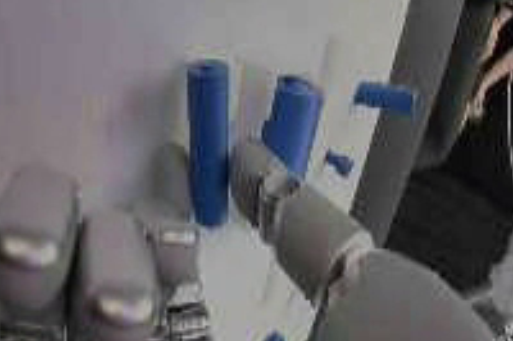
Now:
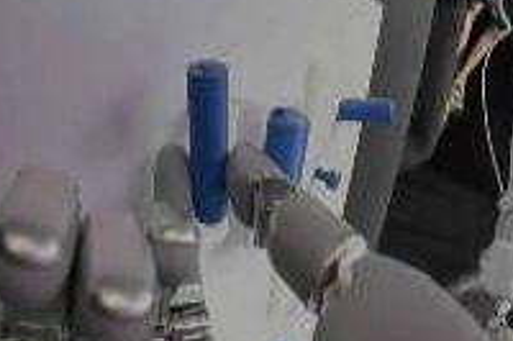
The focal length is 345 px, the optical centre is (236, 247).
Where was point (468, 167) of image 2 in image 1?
[485, 176]
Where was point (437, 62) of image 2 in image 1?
[461, 63]
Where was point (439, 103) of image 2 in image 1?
[460, 107]
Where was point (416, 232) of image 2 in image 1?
[427, 235]
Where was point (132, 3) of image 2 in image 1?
out of view
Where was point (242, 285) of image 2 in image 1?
[237, 271]
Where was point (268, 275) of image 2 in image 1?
[267, 263]
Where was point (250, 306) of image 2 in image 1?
[245, 291]
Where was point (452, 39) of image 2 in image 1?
[478, 44]
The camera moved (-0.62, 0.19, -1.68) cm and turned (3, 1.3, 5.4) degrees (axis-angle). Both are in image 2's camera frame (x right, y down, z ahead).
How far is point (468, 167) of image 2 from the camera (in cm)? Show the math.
In image 1: (485, 176)
Lens distortion: too large to triangulate
Depth by eye ≈ 281.5 cm
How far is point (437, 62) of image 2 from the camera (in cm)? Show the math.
In image 1: (461, 63)
Lens distortion: too large to triangulate
Depth by eye ≈ 119.6 cm
